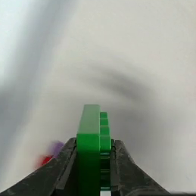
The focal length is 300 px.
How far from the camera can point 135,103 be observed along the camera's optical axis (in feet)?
1.249

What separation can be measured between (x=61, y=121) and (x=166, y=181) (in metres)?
0.291

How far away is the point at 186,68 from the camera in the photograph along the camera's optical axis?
42.8 cm

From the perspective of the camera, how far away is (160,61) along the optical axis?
0.383 m

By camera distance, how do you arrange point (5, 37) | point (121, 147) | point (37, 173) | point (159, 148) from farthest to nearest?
point (159, 148) > point (5, 37) > point (121, 147) > point (37, 173)

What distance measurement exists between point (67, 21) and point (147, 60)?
129 mm

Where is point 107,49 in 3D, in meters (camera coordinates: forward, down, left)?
(0.317, -0.051, -0.010)

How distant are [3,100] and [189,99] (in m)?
0.309

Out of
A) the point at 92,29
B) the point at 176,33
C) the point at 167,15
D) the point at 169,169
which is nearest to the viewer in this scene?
the point at 92,29

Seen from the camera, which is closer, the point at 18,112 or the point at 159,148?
the point at 18,112

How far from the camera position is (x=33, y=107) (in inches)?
11.15

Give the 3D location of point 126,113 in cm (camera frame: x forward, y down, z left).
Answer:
(37.6, 1.9, -3.7)

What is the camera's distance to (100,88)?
13.07 inches

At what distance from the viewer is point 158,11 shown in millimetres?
346

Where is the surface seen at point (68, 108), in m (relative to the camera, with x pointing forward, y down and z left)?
(0.311, 0.011, 0.030)

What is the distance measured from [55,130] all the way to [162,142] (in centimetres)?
21.1

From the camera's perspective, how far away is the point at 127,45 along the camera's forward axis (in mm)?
334

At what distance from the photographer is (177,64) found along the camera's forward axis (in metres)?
0.410

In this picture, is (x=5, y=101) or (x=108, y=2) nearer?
(x=5, y=101)

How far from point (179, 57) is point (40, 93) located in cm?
21.3

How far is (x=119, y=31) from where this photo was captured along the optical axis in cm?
31.9

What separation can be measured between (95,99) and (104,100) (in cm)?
1.6

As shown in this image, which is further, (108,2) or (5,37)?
(108,2)
